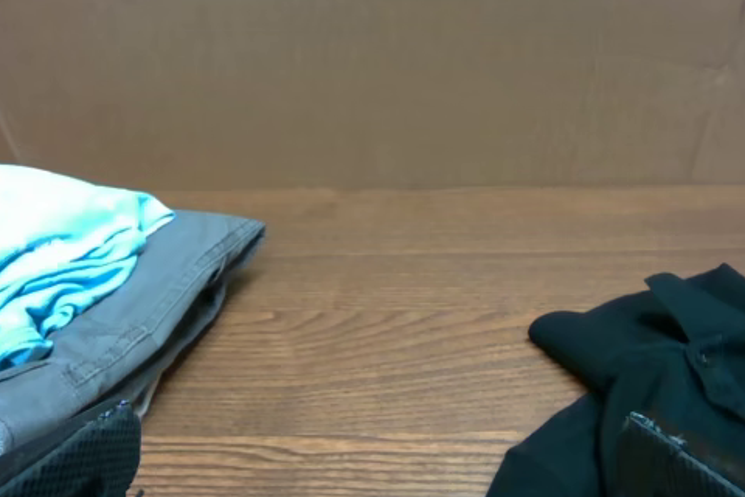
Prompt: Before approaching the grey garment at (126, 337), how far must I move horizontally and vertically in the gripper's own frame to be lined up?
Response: Left 147 mm; down 99 mm.

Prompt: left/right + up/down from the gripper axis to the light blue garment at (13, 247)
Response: Left 227 mm; down 60 mm.

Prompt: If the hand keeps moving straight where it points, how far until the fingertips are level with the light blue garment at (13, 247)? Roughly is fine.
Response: 205 mm.

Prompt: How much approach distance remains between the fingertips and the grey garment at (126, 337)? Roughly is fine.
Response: 166 mm.

